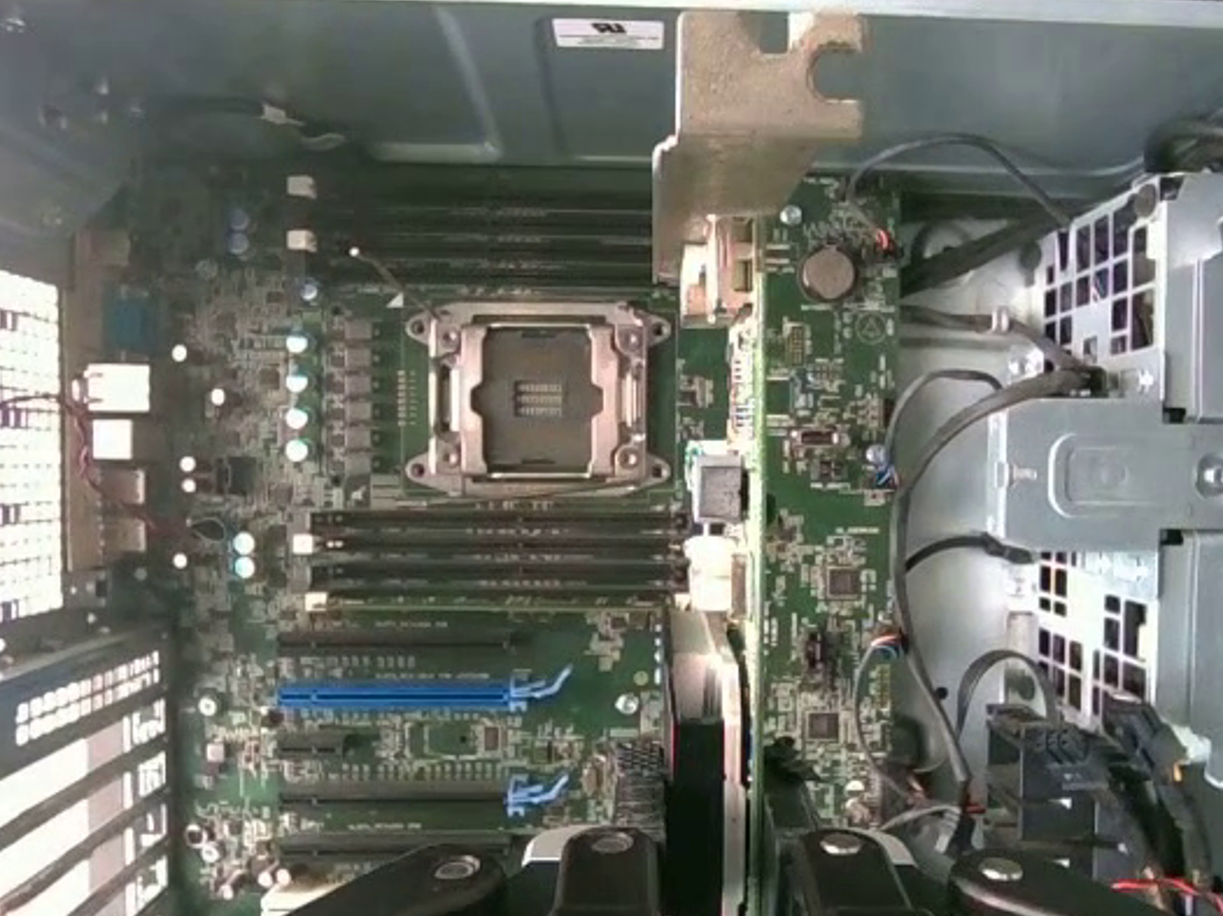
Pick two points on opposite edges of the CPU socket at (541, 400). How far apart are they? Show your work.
Real span ≈ 8.4 cm
Edges: (429, 400), (646, 400)
Span in the image = 646 - 429 = 217 px
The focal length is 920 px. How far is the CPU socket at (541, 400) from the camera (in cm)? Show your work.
Depth = focal length × real span / span in the image = 920 × 8.4 / 217 = 35.6 cm
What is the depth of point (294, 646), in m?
0.352
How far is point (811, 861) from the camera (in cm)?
10.3
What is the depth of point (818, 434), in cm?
35.6
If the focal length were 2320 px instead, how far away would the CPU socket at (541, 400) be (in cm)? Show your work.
Depth = focal length × real span / span in the image = 2320 × 8.4 / 217 = 89.8 cm
